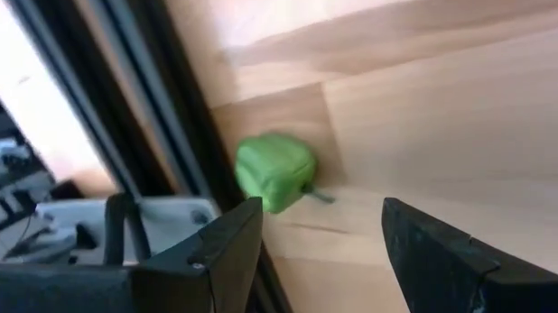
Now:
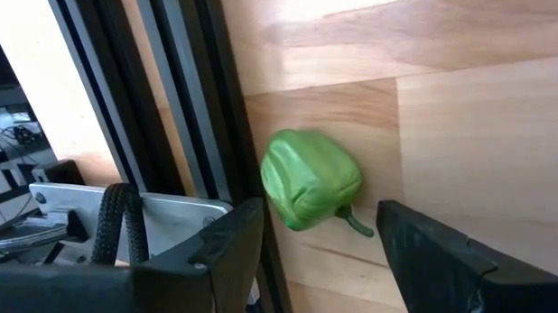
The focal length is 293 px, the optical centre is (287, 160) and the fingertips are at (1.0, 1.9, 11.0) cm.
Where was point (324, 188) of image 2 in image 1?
[283, 173]
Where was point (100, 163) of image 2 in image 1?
[97, 178]
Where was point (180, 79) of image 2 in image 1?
[154, 100]
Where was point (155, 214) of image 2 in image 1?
[152, 215]
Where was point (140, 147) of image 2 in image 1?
[130, 160]
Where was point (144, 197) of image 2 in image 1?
[140, 202]
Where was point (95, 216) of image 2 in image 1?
[99, 225]
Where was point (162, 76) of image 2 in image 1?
[139, 99]
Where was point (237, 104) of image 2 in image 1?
[204, 115]
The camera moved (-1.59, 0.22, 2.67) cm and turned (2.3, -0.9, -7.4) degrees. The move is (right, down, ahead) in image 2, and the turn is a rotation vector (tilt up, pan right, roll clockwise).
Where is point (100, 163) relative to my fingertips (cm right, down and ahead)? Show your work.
In image 1: (97, 178)
Lens distortion: small
With the camera's turn undone = (97, 178) rotated by (-2.3, 0.9, 7.4) degrees = (102, 165)
Parallax in x = 102 - 100 = 2 px, too small to triangulate
Depth by eye ~ 21.1 cm
Right of the camera = (x - centre x) * depth / focal length = (100 - 287) * 21.1 / 293 = -13.5 cm
Down from the camera = (y - centre y) * depth / focal length = (163 - 160) * 21.1 / 293 = 0.2 cm
From the fingertips = (right, down, depth) - fingertips = (-13.5, 0.2, 21.1) - (1.0, 1.9, 11.0) = (-14.5, -1.7, 10.1) cm
Would the fingertips close on that exact spot? no
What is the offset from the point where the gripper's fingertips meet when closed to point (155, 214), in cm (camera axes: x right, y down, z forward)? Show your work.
In image 1: (152, 215)
Lens distortion: small
With the camera's turn undone = (152, 215) rotated by (-2.3, 0.9, 7.4) degrees = (150, 209)
Parallax in x = 150 - 155 = -5 px, too small to triangulate
Depth by eye ~ 15.1 cm
Right of the camera = (x - centre x) * depth / focal length = (155 - 287) * 15.1 / 293 = -6.8 cm
Down from the camera = (y - centre y) * depth / focal length = (214 - 160) * 15.1 / 293 = 2.8 cm
From the fingertips = (right, down, depth) - fingertips = (-6.8, 2.8, 15.1) - (1.0, 1.9, 11.0) = (-7.8, 0.9, 4.1) cm
Would the fingertips close on that exact spot? no
